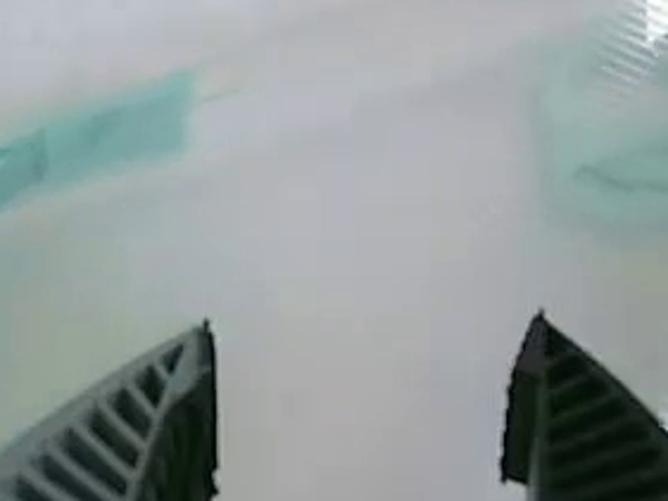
> Report the depth value at the pouch at <469, 210>. (in cm) Leave out the unit.
18.3
> Report the depth value at pixel <376, 324>. (in cm) Leave out the unit.
17.7
> Report the depth value at pixel <41, 143>. (in cm) Leave out the unit.
18.3
> Report the depth value at pixel <236, 388>. (in cm) Leave out the unit.
17.5
> Report the depth value at pixel <576, 478>. (in cm) Leave out the unit.
10.1
> Report the depth value at pixel <666, 43>. (in cm) Leave out the unit.
19.6
